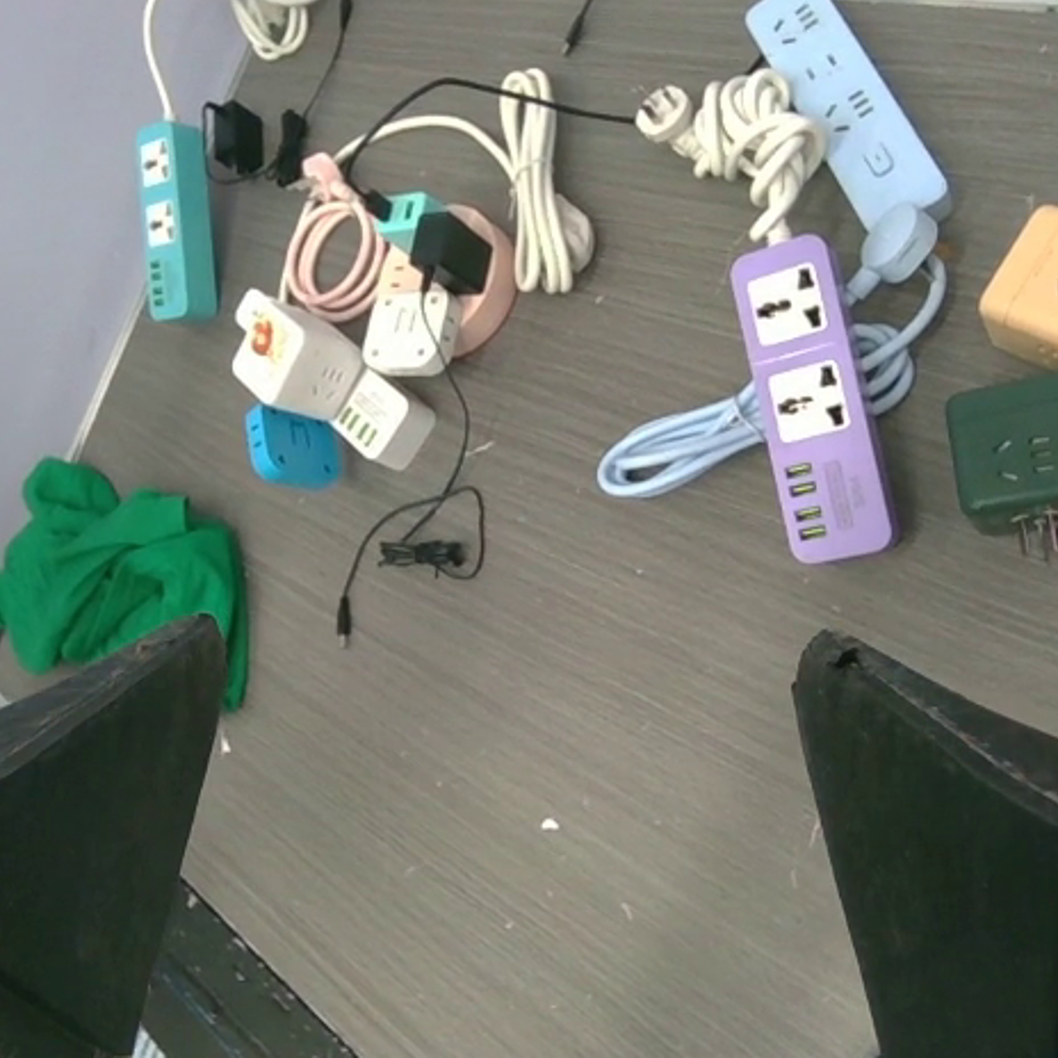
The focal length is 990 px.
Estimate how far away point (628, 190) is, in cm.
63.2
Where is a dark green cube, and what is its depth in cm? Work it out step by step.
Position in the image: (1024, 443)
Endpoints: (1015, 383), (1036, 519)
Apparent span = √((1036 − 1015)² + (519 − 383)²) = 138 px
Physical span ≈ 6.0 cm
Distance from the camera = focal length × physical span / apparent span = 990 × 6.0 / 138 = 43.0 cm
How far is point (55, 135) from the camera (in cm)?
86.7
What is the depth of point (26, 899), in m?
0.09
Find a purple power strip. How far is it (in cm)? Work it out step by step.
Position in the image: (824, 448)
Endpoints: (778, 245), (847, 556)
Apparent span = √((847 − 778)² + (556 − 245)²) = 319 px
Physical span ≈ 15.7 cm
Distance from the camera = focal length × physical span / apparent span = 990 × 15.7 / 319 = 48.7 cm
